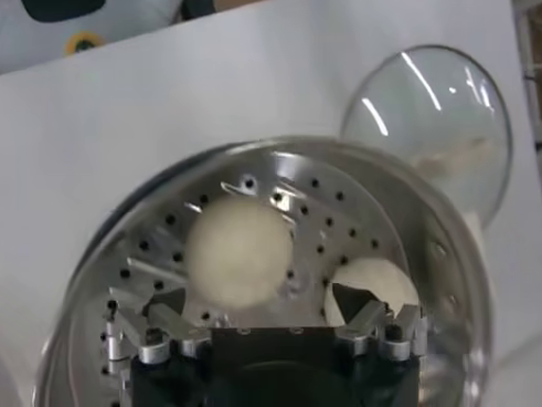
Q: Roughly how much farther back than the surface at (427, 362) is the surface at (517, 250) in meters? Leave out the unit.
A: 0.277
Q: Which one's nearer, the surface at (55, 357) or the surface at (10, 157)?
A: surface at (55, 357)
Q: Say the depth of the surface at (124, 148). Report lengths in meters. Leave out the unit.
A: 0.380
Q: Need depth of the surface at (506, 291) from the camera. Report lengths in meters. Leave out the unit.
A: 0.580
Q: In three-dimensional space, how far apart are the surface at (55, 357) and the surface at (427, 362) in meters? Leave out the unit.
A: 0.273
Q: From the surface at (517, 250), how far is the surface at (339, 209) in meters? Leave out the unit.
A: 0.430
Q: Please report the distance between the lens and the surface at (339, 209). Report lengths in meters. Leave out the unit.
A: 0.298
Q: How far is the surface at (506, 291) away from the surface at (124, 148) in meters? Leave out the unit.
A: 0.585
